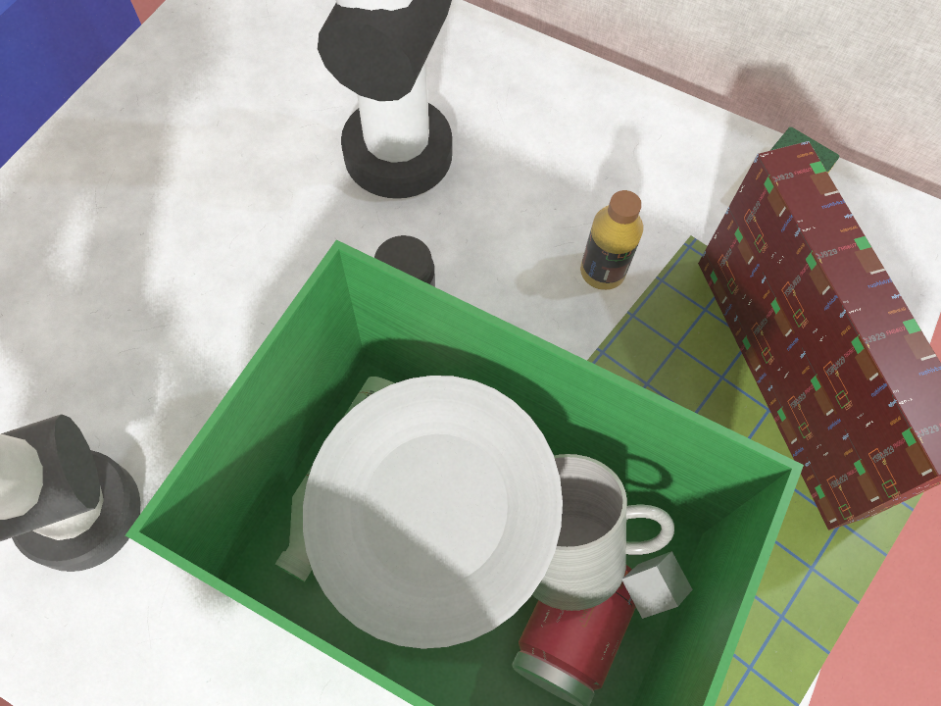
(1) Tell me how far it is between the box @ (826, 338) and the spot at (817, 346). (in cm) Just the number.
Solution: 1.9
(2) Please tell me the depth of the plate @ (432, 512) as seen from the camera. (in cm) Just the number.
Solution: 61.6
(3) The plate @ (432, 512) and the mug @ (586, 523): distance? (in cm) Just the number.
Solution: 15.0
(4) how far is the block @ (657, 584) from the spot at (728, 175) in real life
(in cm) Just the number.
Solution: 51.5
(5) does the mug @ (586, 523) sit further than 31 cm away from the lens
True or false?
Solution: True.
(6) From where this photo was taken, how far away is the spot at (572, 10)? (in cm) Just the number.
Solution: 103.5
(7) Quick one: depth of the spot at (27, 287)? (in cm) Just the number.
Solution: 84.9
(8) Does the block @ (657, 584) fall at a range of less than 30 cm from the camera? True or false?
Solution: False.
